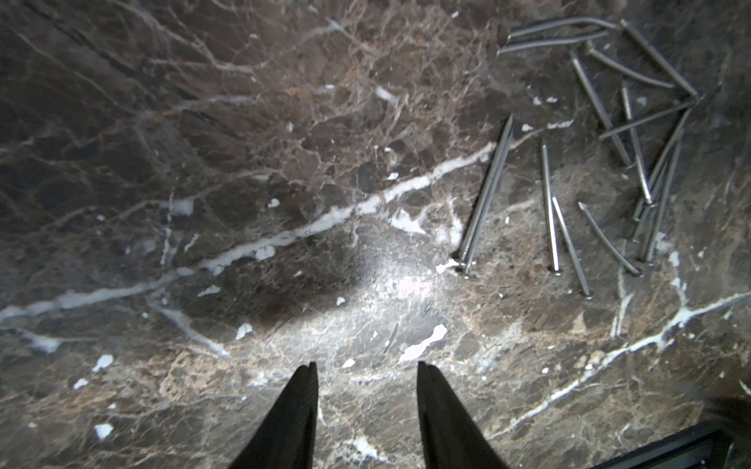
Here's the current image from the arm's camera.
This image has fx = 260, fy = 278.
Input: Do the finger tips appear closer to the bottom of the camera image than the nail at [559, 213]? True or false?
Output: True.
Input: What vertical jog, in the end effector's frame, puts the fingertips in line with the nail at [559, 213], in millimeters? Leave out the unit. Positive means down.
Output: -27
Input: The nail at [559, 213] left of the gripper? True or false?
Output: False.
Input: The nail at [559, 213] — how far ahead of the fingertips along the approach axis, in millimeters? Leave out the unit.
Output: 76
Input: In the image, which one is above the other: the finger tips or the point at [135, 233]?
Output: The point at [135, 233].
